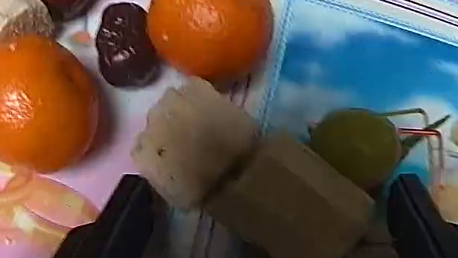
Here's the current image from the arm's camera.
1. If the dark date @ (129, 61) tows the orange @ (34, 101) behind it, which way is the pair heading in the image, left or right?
right
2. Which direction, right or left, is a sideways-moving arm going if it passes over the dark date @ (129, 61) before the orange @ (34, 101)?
left
